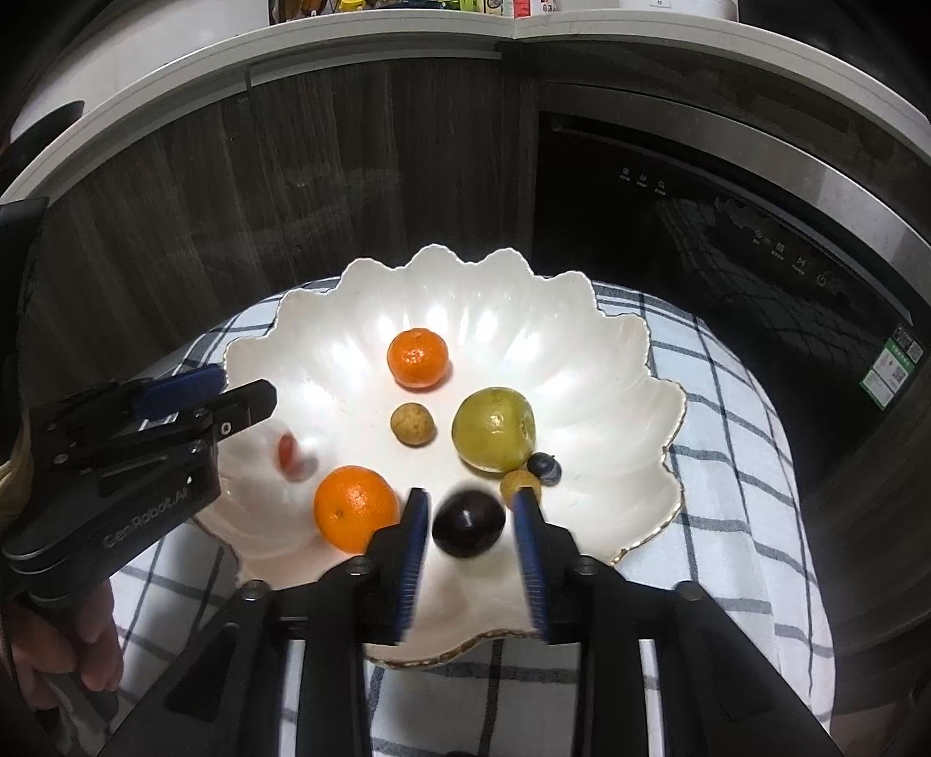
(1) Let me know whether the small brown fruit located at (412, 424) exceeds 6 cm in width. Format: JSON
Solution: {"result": false}
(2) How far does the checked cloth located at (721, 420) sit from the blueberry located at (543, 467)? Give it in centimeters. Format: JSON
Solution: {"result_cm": 16.0}
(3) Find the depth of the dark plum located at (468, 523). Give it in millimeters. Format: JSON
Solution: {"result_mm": 109}
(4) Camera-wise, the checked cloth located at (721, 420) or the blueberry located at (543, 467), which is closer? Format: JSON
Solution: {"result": "blueberry"}
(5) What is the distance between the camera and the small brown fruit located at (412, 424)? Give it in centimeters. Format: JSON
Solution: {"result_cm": 21.5}
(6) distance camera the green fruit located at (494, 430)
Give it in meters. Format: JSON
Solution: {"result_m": 0.186}
